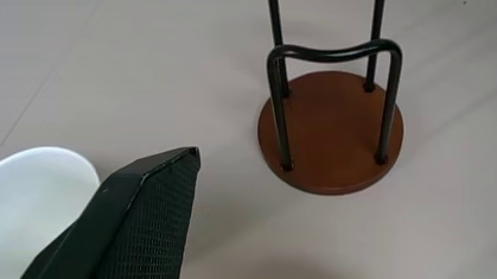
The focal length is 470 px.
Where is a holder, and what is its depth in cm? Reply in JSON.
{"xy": [319, 122], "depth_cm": 33.6}
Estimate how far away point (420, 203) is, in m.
0.304
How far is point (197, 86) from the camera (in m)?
0.370
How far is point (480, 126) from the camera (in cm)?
33.5
